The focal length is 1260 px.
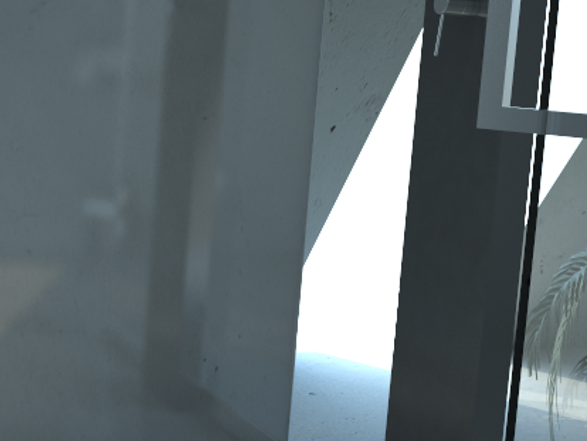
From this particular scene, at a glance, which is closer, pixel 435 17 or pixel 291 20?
pixel 435 17

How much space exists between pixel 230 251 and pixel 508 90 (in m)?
1.93

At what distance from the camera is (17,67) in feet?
7.67

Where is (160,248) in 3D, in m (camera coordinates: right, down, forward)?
(-0.27, 0.06, 2.53)

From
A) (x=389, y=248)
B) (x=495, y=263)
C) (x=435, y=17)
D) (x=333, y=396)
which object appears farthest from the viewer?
(x=333, y=396)

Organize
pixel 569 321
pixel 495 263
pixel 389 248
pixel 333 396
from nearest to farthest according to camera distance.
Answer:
pixel 569 321, pixel 495 263, pixel 389 248, pixel 333 396

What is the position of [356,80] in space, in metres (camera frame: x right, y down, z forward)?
(0.12, -0.28, 2.48)

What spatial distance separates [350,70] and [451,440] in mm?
797

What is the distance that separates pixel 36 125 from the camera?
237cm

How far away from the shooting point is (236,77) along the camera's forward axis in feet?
8.35

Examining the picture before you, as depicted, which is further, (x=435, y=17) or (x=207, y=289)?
(x=207, y=289)

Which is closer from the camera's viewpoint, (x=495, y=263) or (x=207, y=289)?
(x=495, y=263)

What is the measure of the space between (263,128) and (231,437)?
655 mm

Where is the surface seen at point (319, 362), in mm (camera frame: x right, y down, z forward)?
(52, 290, 2596)

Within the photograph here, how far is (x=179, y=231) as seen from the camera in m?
2.54

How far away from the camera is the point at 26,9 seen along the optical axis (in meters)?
2.33

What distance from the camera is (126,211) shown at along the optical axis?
8.14ft

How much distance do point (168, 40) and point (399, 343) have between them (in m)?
0.76

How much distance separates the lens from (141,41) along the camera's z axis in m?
2.44

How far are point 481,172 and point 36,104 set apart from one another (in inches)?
34.5

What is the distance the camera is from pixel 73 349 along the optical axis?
2474 millimetres

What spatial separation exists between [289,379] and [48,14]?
930 mm

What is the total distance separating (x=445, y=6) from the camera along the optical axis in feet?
6.61
